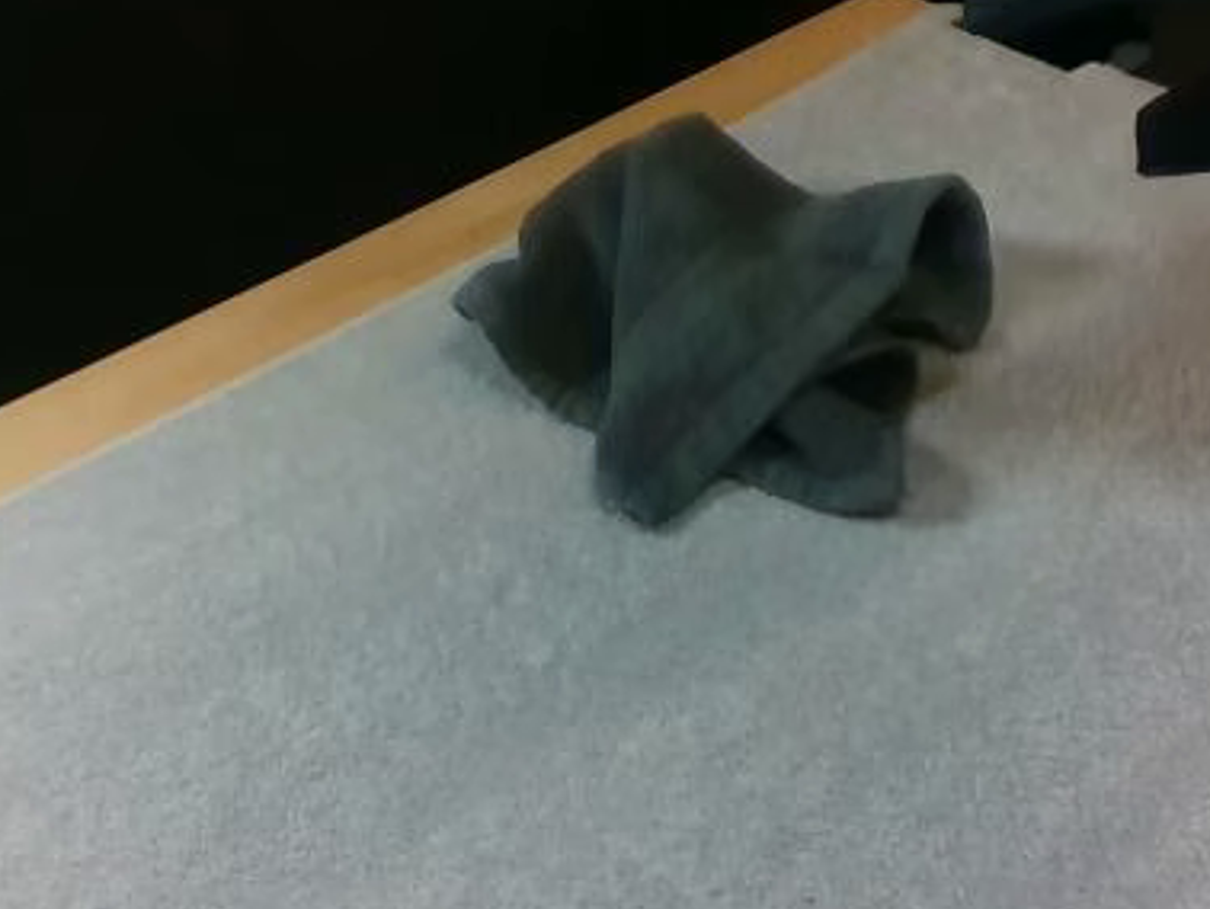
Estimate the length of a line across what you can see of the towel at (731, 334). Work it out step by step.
Actual size: about 16.3 cm
Edge pixels: (479, 275), (916, 378)
Size in pixels = sqrt((916 - 479)^2 + (378 - 275)^2) = 449 px
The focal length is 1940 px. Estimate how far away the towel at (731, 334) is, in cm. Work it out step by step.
Distance = focal length * actual size / size in pixels = 1940 * 16.3 / 449 = 70.4 cm
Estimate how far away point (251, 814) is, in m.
0.565
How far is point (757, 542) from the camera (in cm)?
63.1
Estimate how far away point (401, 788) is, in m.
0.567
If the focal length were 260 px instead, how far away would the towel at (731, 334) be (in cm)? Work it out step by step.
Distance = focal length * actual size / size in pixels = 260 * 16.3 / 449 = 9.4 cm
